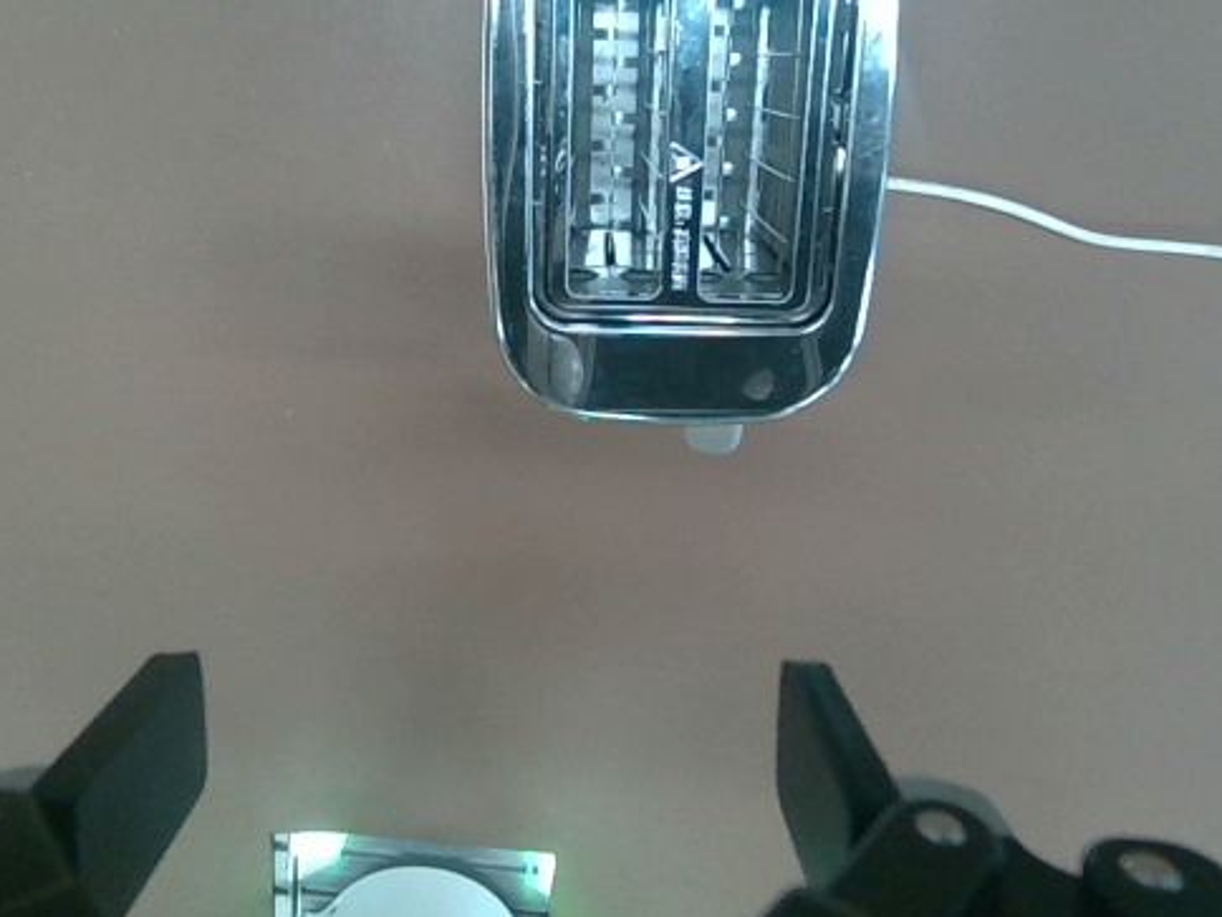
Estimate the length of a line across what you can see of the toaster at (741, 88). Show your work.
Real size ~ 15.2 cm
Endpoints: (486, 80), (892, 94)
Size in the image = sqrt((892 - 486)**2 + (94 - 80)**2) = 406 px
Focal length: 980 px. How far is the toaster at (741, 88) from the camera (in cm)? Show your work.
Distance from the camera = focal length * real size / size in the image = 980 * 15.2 / 406 = 36.7 cm
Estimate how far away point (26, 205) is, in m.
0.565
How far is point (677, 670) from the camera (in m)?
0.634
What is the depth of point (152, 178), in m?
0.559
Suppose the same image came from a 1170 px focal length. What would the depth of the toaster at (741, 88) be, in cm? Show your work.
Distance from the camera = focal length * real size / size in the image = 1170 * 15.2 / 406 = 43.8 cm
